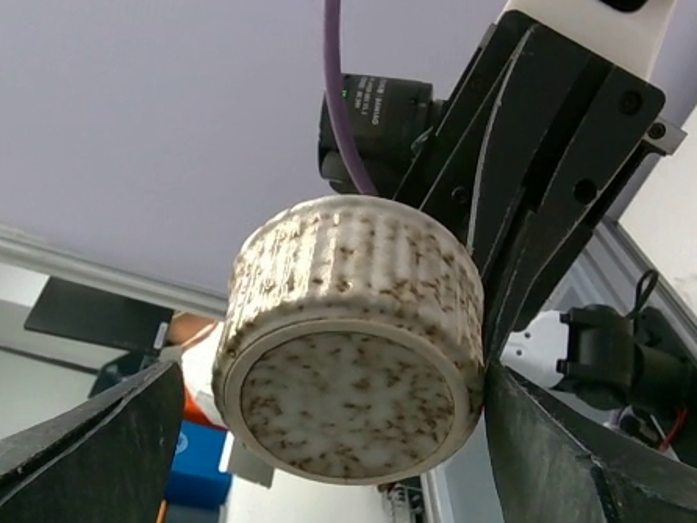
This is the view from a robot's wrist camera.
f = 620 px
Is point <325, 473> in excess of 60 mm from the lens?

yes

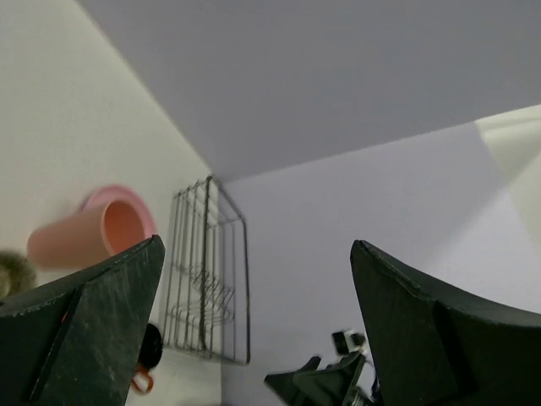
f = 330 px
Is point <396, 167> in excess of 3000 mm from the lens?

no

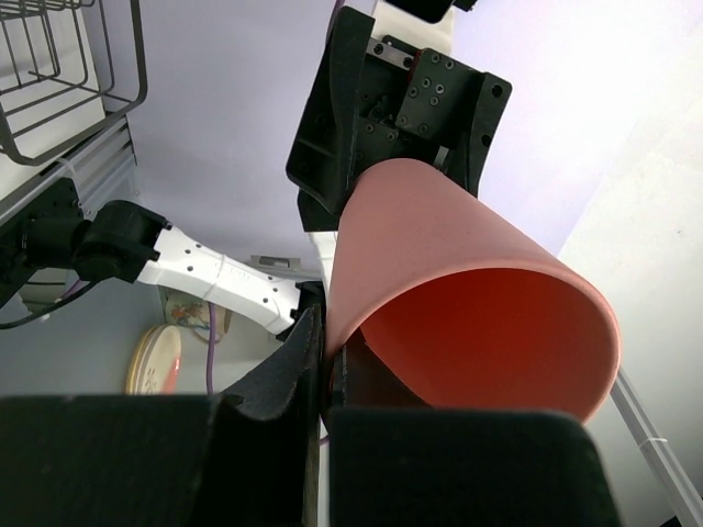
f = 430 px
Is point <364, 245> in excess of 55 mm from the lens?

yes

